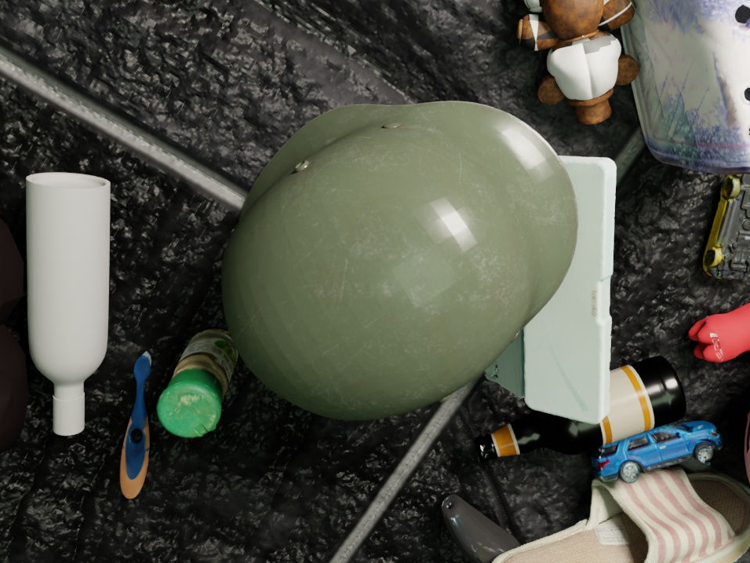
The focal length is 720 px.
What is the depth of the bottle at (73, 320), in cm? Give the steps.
Opposite edges: (67, 173), (67, 436)
True size: about 19.3 cm
Apparent size = 436 - 173 = 263 px
Distance = focal length * true size / apparent size = 720 * 19.3 / 263 = 52.8 cm
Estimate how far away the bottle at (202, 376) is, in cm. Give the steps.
Opposite edges: (226, 332), (175, 435)
True size: about 8.5 cm
Apparent size = sqrt((226 - 175)^2 + (435 - 332)^2) = 115 px
Distance = focal length * true size / apparent size = 720 * 8.5 / 115 = 53.2 cm
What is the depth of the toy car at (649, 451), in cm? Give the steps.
Opposite edges: (592, 468), (720, 436)
True size: about 12.1 cm
Apparent size = sqrt((720 - 592)^2 + (468 - 436)^2) = 132 px
Distance = focal length * true size / apparent size = 720 * 12.1 / 132 = 66.0 cm
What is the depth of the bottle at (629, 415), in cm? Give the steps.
Opposite edges: (478, 455), (682, 384)
True size: about 18.8 cm
Apparent size = sqrt((682 - 478)^2 + (455 - 384)^2) = 216 px
Distance = focal length * true size / apparent size = 720 * 18.8 / 216 = 62.7 cm
